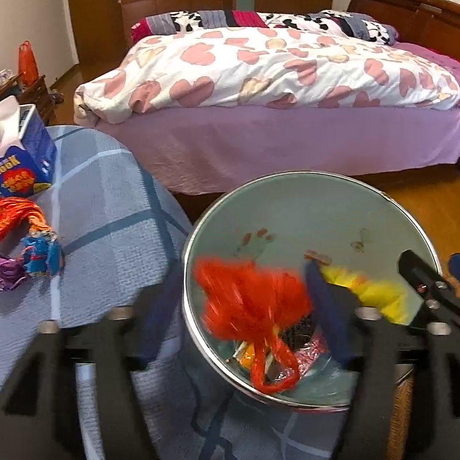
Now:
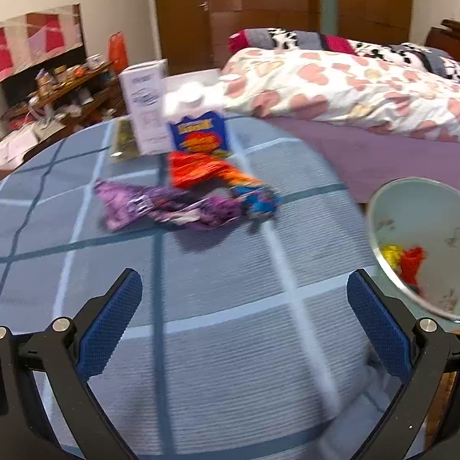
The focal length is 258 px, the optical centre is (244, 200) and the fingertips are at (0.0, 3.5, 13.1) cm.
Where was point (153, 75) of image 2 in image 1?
out of view
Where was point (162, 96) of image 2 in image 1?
out of view
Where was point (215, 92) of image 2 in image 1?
[12, 123]
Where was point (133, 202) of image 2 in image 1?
out of view
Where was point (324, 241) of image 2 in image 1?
[100, 304]
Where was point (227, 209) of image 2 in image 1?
[11, 270]
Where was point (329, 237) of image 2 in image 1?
[107, 298]
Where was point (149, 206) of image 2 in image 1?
out of view
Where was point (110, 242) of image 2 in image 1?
out of view
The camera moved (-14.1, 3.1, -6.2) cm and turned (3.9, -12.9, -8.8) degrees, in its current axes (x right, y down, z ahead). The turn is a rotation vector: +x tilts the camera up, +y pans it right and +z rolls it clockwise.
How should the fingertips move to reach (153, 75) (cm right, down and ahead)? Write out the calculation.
Match in image 1: out of view, so can't triangulate
Depth by eye ≈ 27.6 cm
Right of the camera ≈ -11.2 cm
Down from the camera ≈ -15.3 cm
From the fingertips = (right, down, depth) - fingertips = (-11.2, -15.3, 27.6) - (0.0, 3.5, 13.1) = (-11.2, -18.8, 14.5) cm
Between the fingers? no
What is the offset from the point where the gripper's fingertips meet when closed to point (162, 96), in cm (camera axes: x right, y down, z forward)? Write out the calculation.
Match in image 1: out of view, so can't triangulate
Depth by eye ≈ 29.4 cm
Right of the camera ≈ -10.3 cm
Down from the camera ≈ -13.0 cm
From the fingertips = (right, down, depth) - fingertips = (-10.3, -13.0, 29.4) - (0.0, 3.5, 13.1) = (-10.3, -16.5, 16.3) cm
Between the fingers? no
